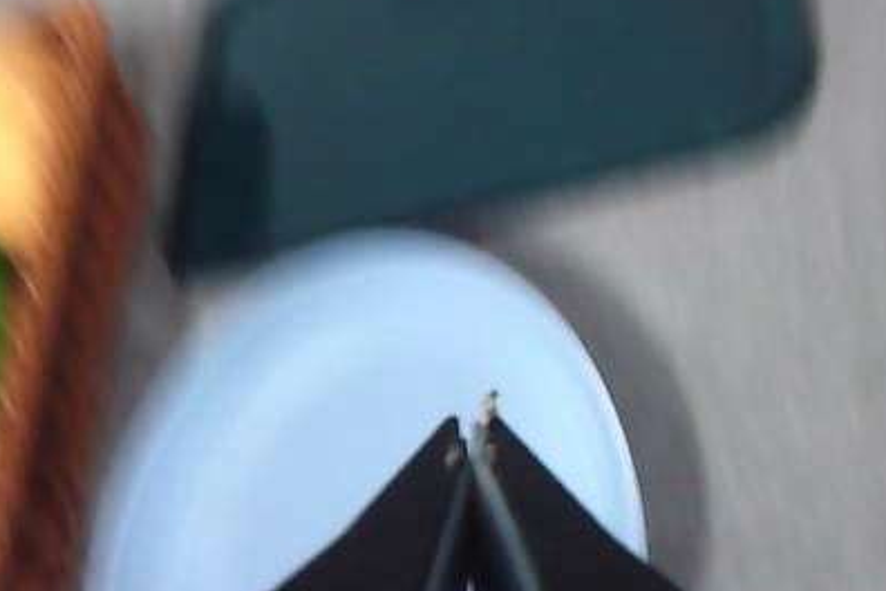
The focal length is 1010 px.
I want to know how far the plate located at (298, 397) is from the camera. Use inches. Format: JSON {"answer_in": 14.5}
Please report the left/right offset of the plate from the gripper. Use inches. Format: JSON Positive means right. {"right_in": -2.5}
